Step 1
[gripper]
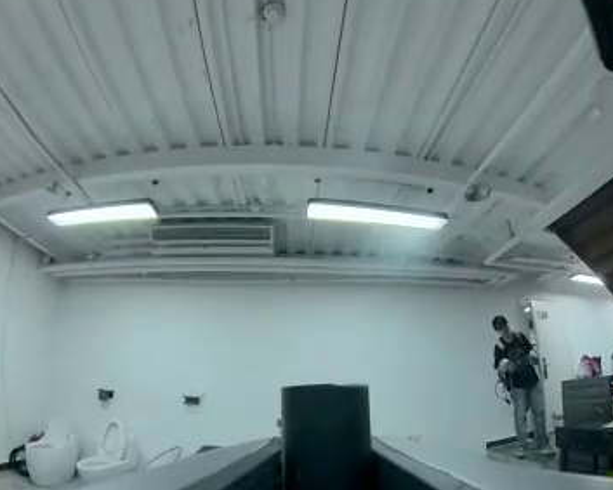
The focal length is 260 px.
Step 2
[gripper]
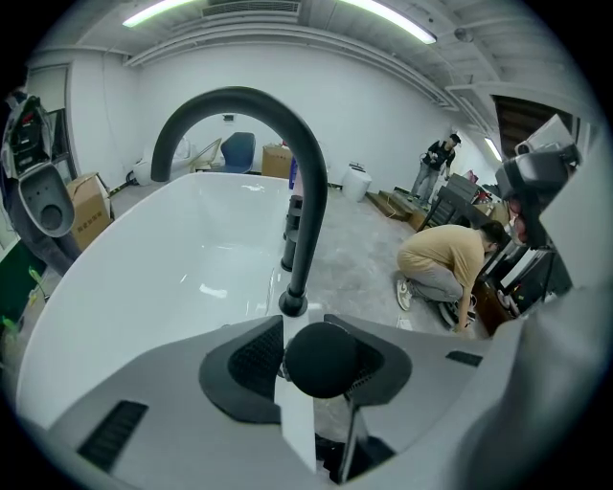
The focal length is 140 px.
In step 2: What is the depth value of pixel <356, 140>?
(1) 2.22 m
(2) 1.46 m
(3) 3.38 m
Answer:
1
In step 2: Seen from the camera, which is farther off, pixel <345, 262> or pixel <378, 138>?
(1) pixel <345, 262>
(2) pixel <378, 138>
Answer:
2
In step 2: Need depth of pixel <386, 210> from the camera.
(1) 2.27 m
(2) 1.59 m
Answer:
1
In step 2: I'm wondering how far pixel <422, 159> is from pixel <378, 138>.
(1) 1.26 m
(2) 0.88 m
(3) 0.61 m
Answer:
1
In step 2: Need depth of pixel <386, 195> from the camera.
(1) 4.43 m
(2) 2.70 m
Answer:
2
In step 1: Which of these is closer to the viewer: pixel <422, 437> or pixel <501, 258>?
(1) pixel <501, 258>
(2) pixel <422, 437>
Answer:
2
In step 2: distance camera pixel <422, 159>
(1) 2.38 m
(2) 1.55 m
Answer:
1
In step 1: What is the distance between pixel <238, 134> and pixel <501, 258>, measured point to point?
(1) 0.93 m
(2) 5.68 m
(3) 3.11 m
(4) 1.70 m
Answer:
3
